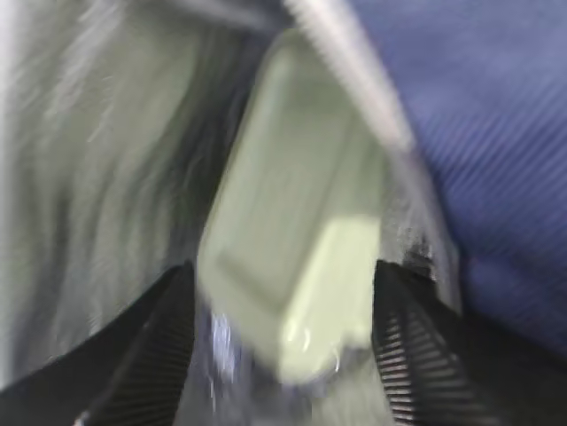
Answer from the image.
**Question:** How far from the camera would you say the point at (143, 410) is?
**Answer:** Looks like 7.9 cm.

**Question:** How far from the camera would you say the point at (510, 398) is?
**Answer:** Looks like 6.1 cm.

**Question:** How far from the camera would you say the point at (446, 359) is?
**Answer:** Looks like 7.4 cm.

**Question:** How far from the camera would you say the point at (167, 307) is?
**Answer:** Looks like 9.4 cm.

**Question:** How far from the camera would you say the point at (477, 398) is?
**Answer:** Looks like 6.2 cm.

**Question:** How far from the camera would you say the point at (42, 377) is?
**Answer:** Looks like 6.8 cm.

